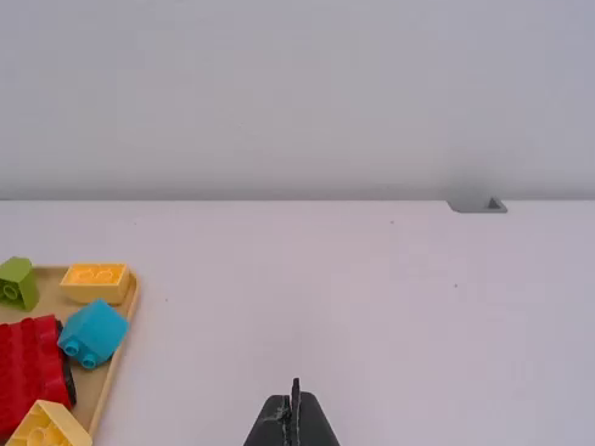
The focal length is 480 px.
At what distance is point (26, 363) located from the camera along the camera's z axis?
0.296m

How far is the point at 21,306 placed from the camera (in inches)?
14.99

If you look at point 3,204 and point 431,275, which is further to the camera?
point 3,204

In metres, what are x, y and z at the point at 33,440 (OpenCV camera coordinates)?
(-0.148, 0.122, 0.252)

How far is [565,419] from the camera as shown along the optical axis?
12.32 inches

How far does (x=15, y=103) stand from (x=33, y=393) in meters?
0.371

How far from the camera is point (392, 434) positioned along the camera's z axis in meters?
0.299

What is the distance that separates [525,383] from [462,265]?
0.480 feet

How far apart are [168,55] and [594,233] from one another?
49.9cm

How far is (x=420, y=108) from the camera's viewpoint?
1.823 ft

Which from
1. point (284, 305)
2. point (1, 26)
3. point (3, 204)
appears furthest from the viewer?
point (3, 204)

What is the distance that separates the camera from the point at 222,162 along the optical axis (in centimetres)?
57.2

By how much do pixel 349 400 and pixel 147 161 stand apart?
0.379 metres

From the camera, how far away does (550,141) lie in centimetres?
58.5

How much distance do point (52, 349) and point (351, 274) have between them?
0.847 ft

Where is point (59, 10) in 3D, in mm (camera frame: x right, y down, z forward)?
(-241, -215, 481)

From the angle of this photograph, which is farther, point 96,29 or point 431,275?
point 96,29

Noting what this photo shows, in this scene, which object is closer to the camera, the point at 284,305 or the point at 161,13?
the point at 284,305

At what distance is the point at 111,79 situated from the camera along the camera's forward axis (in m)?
0.517

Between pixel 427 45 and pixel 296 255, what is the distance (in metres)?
0.268

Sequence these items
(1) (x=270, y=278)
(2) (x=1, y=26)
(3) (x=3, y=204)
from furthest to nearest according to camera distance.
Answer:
(3) (x=3, y=204)
(2) (x=1, y=26)
(1) (x=270, y=278)

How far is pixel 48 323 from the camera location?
326 mm

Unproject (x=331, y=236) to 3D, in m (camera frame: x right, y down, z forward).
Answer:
(0.036, 0.015, 0.504)
